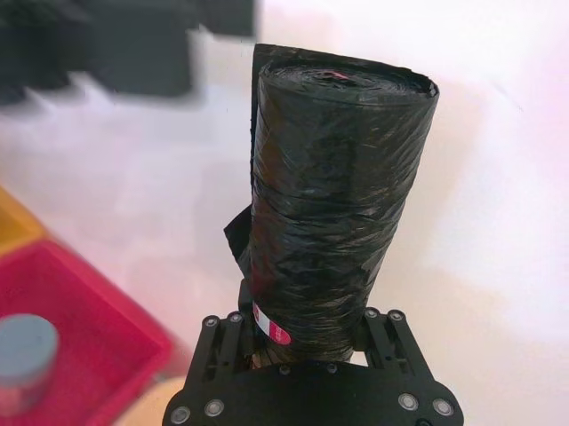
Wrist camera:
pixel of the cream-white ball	Can't see any cream-white ball.
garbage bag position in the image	(329,195)
